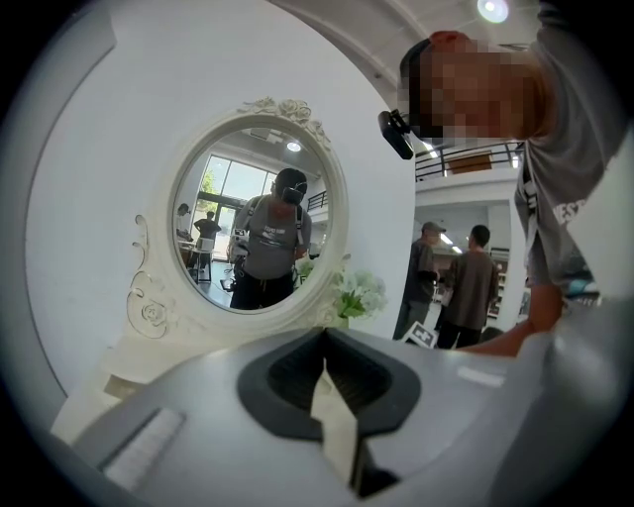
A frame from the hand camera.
Estimate depth: the spot at (200, 255). I need it in centimeters.
31.6 cm, roughly.
Find how much deeper the spot at (458, 294) is than the spot at (345, 154) in this image. I need it in centimeters.
The spot at (458, 294) is 46.0 cm farther back.
the spot at (345, 128) vs the spot at (447, 238), which is further away
The more distant is the spot at (447, 238).
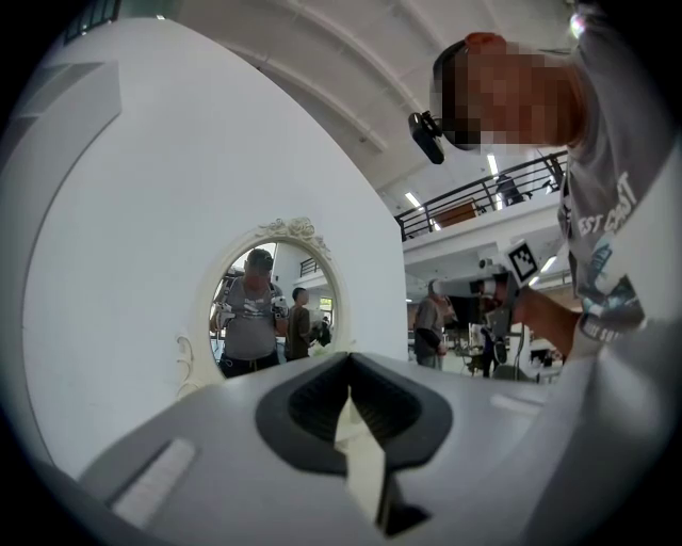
Estimate depth: the spot at (264, 157). I need it in centimeters.
54.6 cm, roughly.
Find how much deeper the spot at (411, 275) is than the spot at (287, 278) in this image. I need it in centimeters.
The spot at (411, 275) is 385.1 cm farther back.
the spot at (364, 183) vs the spot at (393, 148), which is further away
The more distant is the spot at (393, 148).
